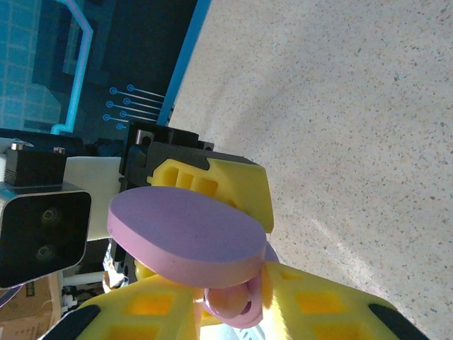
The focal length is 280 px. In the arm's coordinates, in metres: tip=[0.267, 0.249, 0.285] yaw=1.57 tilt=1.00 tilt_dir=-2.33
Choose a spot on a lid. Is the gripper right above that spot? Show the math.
Lid: pixel (187, 237)
Spot straight below the gripper: (231, 275)
Error right in the picture ≈ 0.001 m
Error up in the picture ≈ 0.014 m
Picture right, in the arm's axes = (cos(yaw), sin(yaw)) = (cos(1.57), sin(1.57)) = (0.001, 1.000)
Picture up, in the arm's axes = (-sin(yaw), cos(yaw)) = (-1.000, 0.001)
Move = error right × picture right + error up × picture up = 0.001 × (0.001, 1.000) + 0.014 × (-1.000, 0.001) = (-0.014, 0.001) m
New position = tip + move = (0.267, 0.249) + (-0.014, 0.001) = (0.253, 0.250) m
Distance to move = √((-0.014)² + 0.001²) = 0.014 m
Lined up (within 0.02 m)? 0.014 < 0.02, so yes
